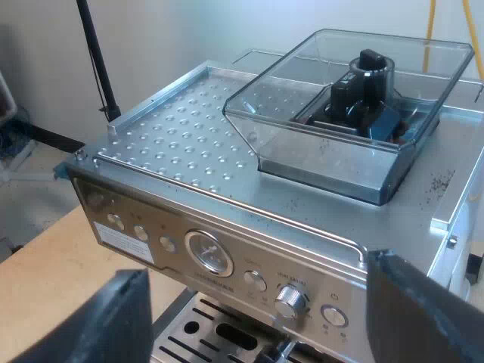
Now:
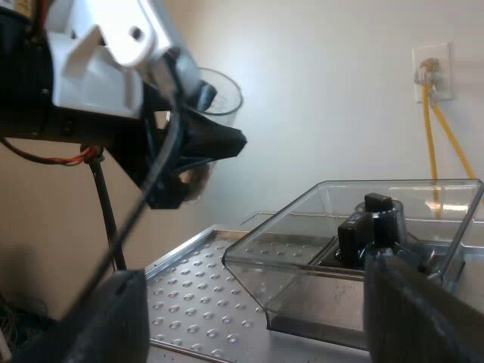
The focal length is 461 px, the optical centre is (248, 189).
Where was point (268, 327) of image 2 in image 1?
[258, 169]
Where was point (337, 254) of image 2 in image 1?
[327, 109]
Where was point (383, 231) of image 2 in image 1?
[372, 87]
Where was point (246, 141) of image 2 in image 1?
out of view
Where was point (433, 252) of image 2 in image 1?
[414, 112]
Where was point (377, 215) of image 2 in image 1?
[369, 73]
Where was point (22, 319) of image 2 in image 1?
[4, 124]
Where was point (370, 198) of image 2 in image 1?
[365, 55]
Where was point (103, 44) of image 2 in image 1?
out of view
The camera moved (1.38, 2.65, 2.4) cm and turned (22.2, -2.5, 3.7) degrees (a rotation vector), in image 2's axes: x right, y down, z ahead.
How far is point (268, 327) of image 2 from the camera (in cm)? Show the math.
Match in image 1: (258, 169)
Lens distortion: small
Corrected for the turn = (258, 169) rotated by (-22.2, 2.5, -3.7) degrees = (284, 353)
Parallax in y = 353 − 327 = 26 px
Pixels from centre = 353 − 189 = 164 px
Depth = (focal length × move down − pixels from centre × move ahead) ÷ parallax = (461 × 2.65 − 164 × 2.4) ÷ 26 = (1221.65 − 393.6) ÷ 26 = 828.05 ÷ 26 = 31.8 cm
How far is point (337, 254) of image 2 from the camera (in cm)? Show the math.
Match in image 1: (327, 109)
Lens distortion: small
Corrected for the turn = (327, 109) rotated by (-22.2, 2.5, -3.7) degrees = (349, 284)
Parallax in y = 284 − 254 = 30 px
Pixels from centre = 284 − 189 = 95 px
Depth = (focal length × move down − pixels from centre × move ahead) ÷ parallax = (461 × 2.65 − 95 × 2.4) ÷ 30 = (1221.65 − 228) ÷ 30 = 993.65 ÷ 30 = 33.1 cm
